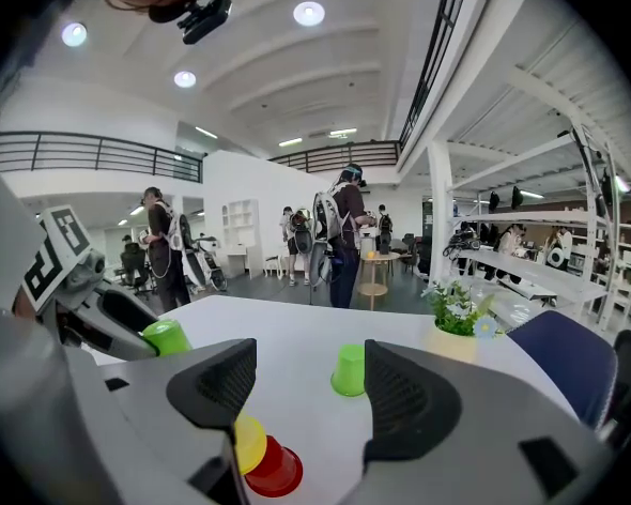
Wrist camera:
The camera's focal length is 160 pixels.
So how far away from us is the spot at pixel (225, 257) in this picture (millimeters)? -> 3812
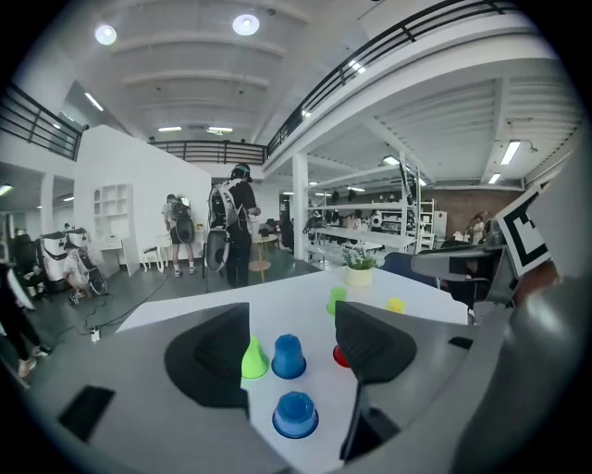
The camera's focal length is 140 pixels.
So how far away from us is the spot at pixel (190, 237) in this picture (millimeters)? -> 2384
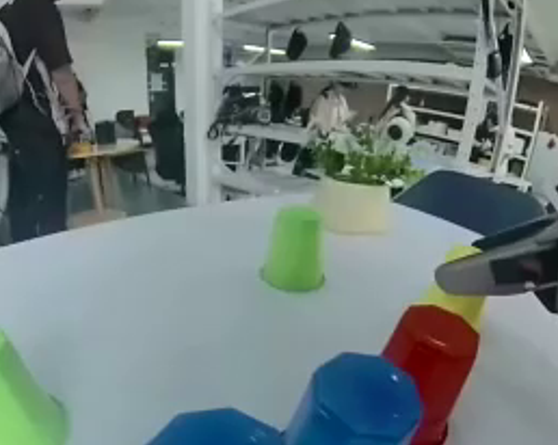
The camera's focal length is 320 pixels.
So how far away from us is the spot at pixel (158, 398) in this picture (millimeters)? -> 189
